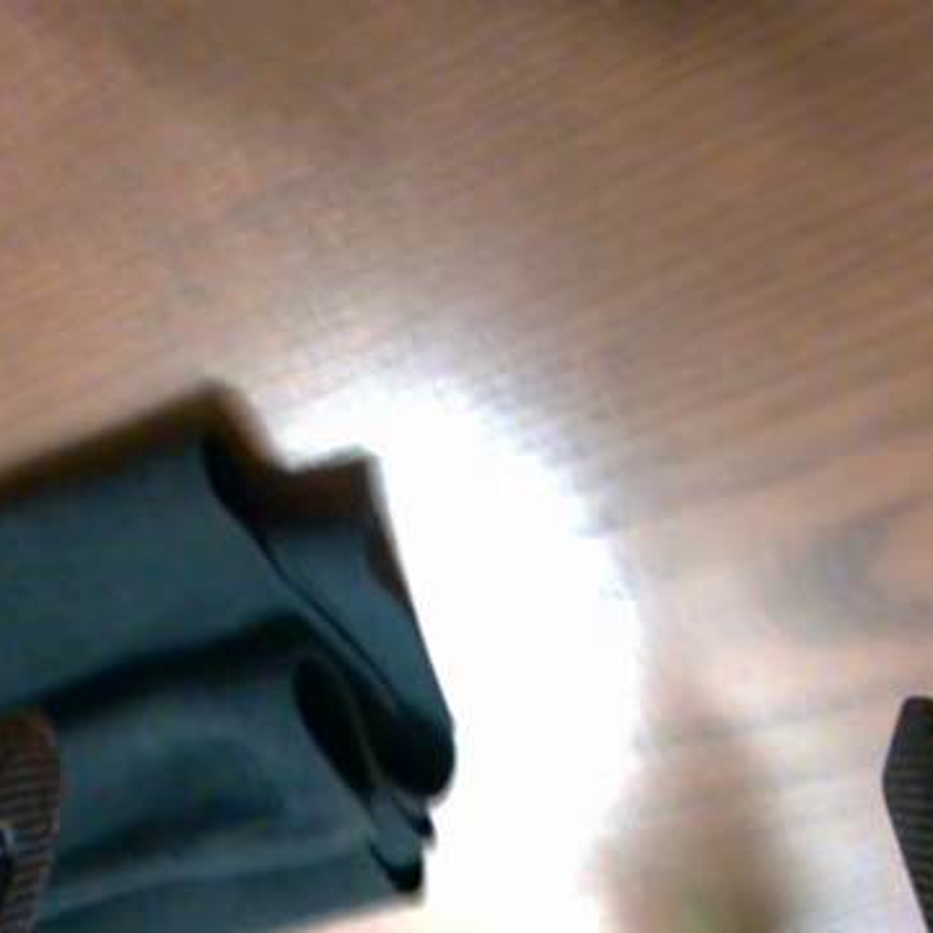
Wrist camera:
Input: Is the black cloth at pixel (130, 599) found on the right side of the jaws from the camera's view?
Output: no
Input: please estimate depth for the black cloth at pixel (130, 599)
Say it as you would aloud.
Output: eight inches
